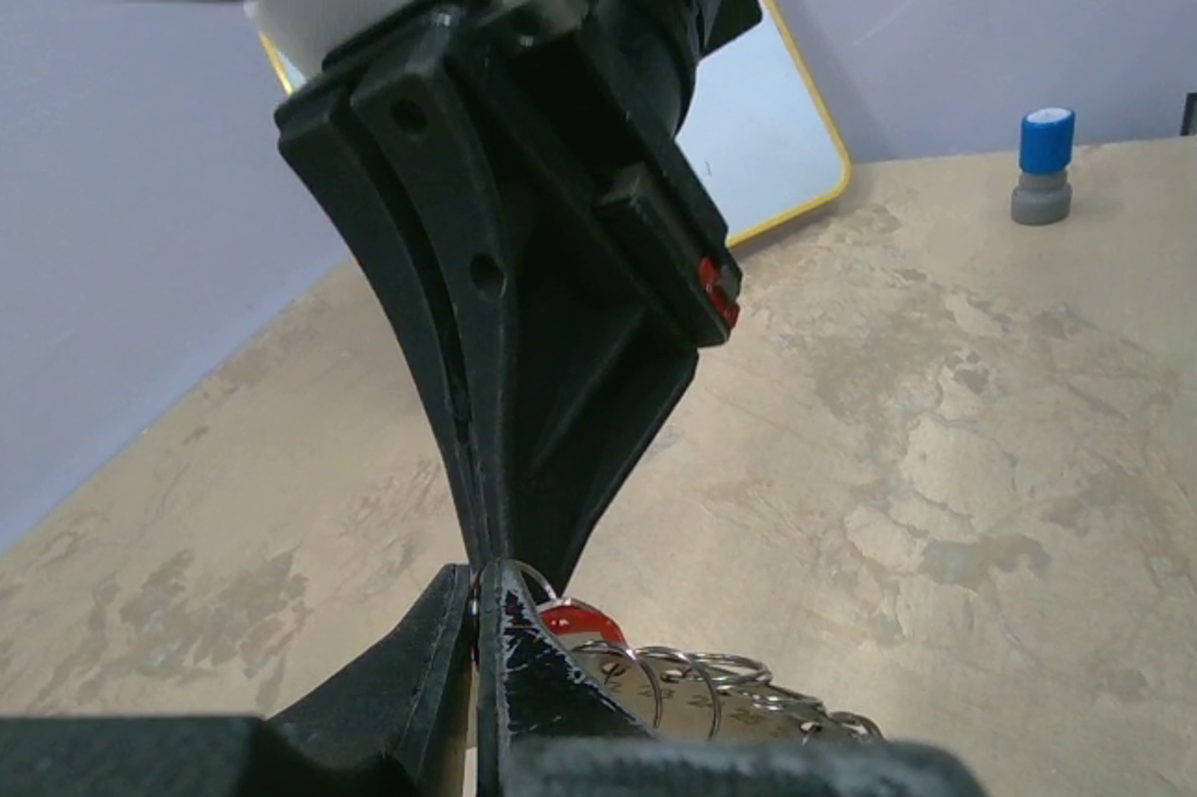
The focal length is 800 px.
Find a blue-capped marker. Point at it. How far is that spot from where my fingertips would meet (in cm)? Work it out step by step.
Where the fingertips would meet: at (480, 581), depth: about 14.8 cm
Blue-capped marker: at (1039, 205), depth: about 49.4 cm
Ahead = object depth - fingertip depth = 49.4 - 14.8 = 34.6 cm
Right of the fingertips: about 33.1 cm
Down from the fingertips: about -17.5 cm
Straight-line distance = sqrt(ahead^2 + right^2 + down^2) = sqrt(34.6^2 + 33.1^2 + (-17.5)^2) = 51.0 cm
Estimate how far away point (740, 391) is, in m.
0.469
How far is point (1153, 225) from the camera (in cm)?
46.5
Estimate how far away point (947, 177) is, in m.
0.579
